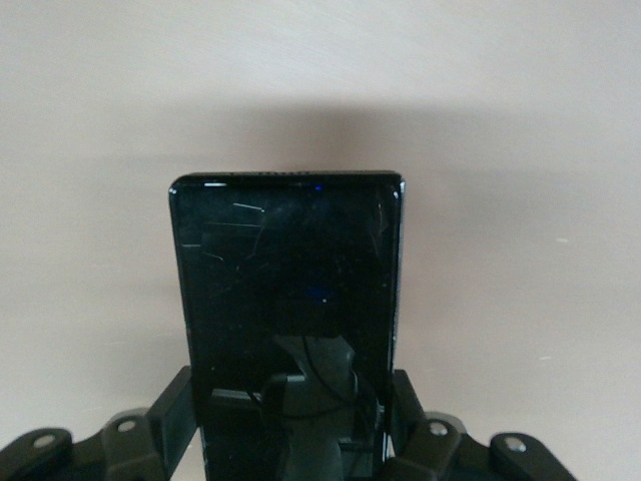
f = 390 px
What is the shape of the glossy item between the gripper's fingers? A rectangle with rounded corners.
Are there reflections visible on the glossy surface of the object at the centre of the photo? Yes, reflections are visible on its glossy surface.
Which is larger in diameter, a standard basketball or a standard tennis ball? A standard basketball is larger in diameter than a standard tennis ball.
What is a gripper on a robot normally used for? It is normally used for grasping, holding and moving objects.
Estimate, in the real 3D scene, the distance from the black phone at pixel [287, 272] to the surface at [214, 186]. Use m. 0.034m
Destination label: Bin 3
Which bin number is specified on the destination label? The destination label specifies bin 3.
